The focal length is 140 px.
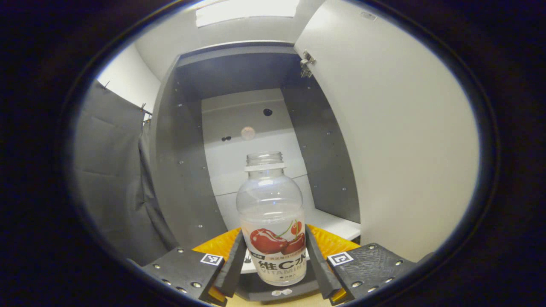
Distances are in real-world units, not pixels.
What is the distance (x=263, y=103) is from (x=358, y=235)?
22.27 inches

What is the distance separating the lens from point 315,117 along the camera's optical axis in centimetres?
34.7

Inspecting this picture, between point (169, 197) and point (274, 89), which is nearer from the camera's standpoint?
point (169, 197)

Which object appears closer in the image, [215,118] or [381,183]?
[381,183]

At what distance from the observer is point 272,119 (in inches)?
18.87

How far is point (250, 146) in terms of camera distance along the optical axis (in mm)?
451

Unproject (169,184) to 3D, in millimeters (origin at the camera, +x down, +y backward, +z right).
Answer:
(55, -175, -172)

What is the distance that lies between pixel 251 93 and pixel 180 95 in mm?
289

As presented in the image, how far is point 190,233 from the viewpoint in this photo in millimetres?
179

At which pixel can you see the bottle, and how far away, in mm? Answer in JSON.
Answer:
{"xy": [273, 221], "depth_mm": 94}

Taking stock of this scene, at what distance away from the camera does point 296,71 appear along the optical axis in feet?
1.163

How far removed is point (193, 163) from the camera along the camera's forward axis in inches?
11.55

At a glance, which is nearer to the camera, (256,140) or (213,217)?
(213,217)

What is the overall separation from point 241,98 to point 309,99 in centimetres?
25.9

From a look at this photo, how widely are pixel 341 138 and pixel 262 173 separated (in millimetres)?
238

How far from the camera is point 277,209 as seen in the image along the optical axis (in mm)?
100

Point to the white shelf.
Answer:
(337, 224)

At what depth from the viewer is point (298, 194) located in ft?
0.363

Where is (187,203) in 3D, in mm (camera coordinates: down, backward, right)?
(107, -215, -167)
